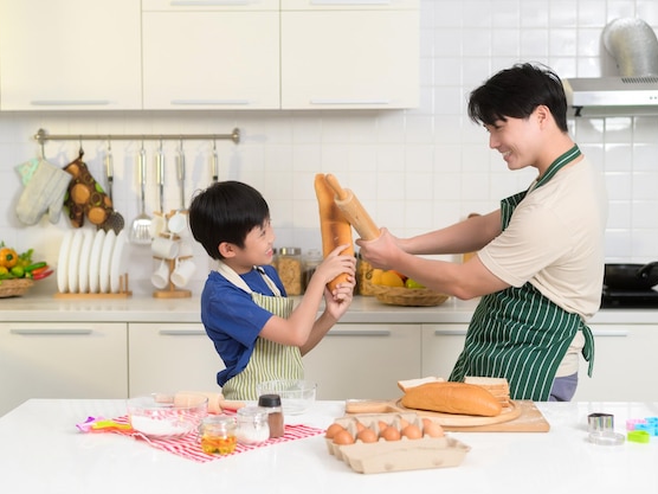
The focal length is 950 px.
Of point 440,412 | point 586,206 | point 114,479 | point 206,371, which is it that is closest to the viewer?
point 114,479

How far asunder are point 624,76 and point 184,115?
1828mm

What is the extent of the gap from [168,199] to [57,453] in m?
2.42

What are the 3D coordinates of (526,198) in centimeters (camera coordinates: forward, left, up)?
(232, -48, 12)

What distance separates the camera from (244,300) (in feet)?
7.39

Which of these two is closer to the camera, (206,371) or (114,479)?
(114,479)

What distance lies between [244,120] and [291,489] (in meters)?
2.71

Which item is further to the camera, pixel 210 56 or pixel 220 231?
pixel 210 56

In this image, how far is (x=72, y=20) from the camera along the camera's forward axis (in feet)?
12.1

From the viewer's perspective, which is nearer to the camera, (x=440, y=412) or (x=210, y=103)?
(x=440, y=412)

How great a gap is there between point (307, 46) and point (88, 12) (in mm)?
865

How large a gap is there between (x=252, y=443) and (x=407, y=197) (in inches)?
94.2

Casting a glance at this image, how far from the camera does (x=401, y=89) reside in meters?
3.65

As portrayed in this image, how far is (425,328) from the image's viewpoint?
3.44m

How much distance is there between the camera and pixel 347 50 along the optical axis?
3638 millimetres

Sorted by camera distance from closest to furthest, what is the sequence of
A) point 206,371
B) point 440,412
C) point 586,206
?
point 440,412
point 586,206
point 206,371

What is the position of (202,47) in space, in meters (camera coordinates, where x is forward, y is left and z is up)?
(3.67, 0.49, 0.77)

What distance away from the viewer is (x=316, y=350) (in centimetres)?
347

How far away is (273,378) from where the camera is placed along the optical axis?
91.4 inches

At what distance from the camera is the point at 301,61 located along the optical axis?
144 inches

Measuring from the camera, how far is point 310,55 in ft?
12.0

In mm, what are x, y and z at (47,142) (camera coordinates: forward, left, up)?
(4079, 1211, 449)

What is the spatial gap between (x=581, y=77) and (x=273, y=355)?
2.23 meters
